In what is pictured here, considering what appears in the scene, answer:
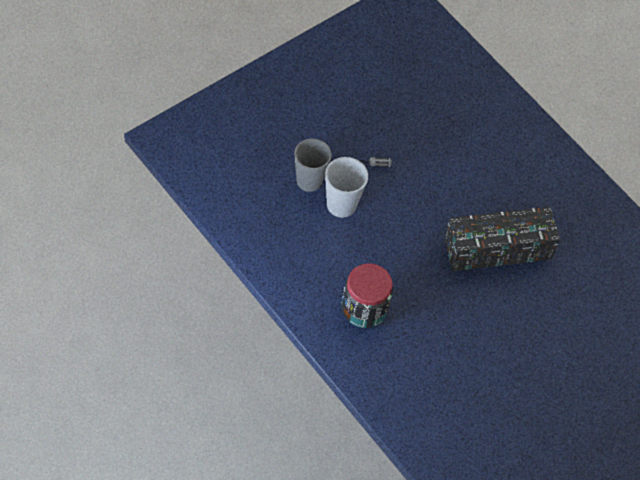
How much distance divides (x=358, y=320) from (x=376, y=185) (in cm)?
31.1

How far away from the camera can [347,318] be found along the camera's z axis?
2.959 meters

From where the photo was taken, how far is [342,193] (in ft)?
9.810

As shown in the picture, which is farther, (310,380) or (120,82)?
(120,82)

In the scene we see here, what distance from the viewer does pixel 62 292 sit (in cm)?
378.1

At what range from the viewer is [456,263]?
301.6cm

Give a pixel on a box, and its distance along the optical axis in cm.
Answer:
(501,238), 299.7 cm

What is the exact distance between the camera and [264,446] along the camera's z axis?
3626 millimetres

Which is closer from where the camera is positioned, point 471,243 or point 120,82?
point 471,243

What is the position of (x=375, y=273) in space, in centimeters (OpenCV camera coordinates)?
(9.8, 5.9, 291.2)

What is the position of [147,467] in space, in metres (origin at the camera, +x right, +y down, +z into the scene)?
(-0.375, 0.495, 3.578)

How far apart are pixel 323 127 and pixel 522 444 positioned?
0.740 metres

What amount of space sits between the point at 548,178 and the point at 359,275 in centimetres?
48.5

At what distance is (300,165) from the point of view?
302.6 centimetres

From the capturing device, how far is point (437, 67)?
327.9cm

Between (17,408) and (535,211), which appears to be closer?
(535,211)

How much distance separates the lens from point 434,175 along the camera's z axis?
123.87 inches

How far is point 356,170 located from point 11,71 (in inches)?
53.85
